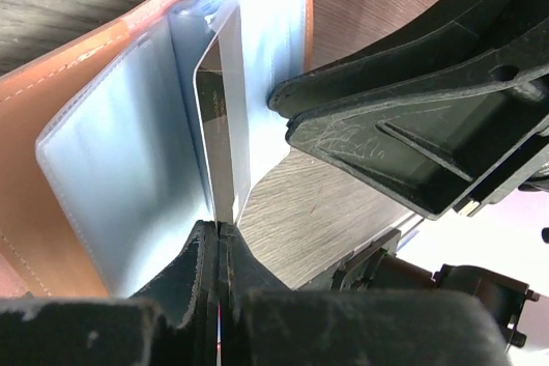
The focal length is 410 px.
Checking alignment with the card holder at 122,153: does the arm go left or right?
Left

